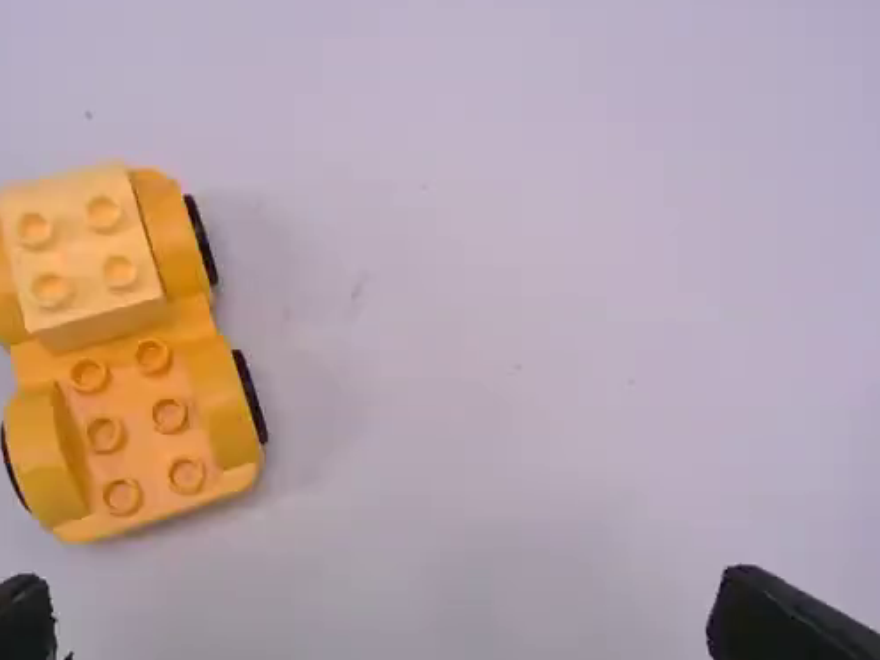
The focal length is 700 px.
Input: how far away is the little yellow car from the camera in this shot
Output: The little yellow car lies at roughly 6.9 inches from the camera.
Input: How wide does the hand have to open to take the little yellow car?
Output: The estimated width of the little yellow car is 2.0 inches.
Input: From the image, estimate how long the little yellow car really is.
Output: The estimate for the length of the little yellow car is 3.5 inches.
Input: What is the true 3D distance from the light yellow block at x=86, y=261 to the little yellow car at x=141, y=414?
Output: The light yellow block and the little yellow car sit about 1.6 inches from each other.
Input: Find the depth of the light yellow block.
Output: From the lens, the light yellow block is about 6.6 inches away.
